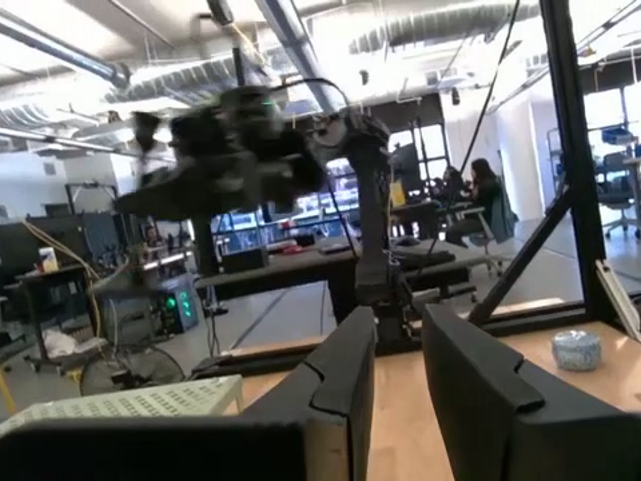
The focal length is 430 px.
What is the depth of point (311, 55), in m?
3.868
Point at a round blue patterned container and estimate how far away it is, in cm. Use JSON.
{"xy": [577, 348], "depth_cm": 57.6}
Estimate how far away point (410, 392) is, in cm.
60.9
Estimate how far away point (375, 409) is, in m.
0.574
